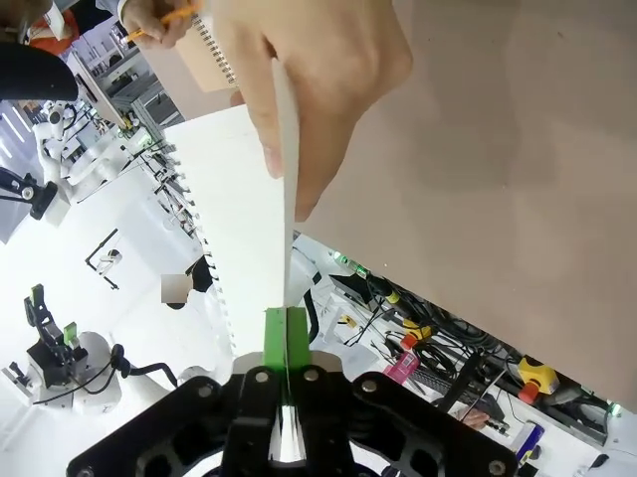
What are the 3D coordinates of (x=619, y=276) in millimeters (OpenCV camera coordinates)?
(226, 23, 204)

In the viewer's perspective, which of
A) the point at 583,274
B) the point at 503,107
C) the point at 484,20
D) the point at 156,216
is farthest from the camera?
the point at 156,216

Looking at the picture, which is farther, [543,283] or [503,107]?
[543,283]

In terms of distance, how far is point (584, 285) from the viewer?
24.2 cm

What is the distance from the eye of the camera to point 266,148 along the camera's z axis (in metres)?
0.139

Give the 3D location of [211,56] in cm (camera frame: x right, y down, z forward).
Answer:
(-14.0, -24.8, 41.2)

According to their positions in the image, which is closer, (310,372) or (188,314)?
(310,372)

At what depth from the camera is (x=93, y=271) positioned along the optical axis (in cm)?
231.2

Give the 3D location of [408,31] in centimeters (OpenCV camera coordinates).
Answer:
(5.9, -14.1, 20.3)

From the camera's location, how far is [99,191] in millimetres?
2260

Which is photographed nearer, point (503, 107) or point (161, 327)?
point (503, 107)

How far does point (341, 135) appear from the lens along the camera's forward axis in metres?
0.121

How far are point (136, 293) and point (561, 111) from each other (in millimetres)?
2768

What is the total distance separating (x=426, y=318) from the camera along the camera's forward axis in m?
0.910

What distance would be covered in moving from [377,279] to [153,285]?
7.104 feet

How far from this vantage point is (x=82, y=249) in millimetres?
2262

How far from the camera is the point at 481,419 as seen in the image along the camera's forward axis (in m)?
0.978

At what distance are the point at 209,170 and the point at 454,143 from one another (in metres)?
0.180

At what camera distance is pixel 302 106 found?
111mm

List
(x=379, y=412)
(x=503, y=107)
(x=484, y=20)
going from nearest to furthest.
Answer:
1. (x=379, y=412)
2. (x=484, y=20)
3. (x=503, y=107)

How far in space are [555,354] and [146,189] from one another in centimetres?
258.6

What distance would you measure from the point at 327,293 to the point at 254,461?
4.070ft

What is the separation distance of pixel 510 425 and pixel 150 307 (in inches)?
97.00
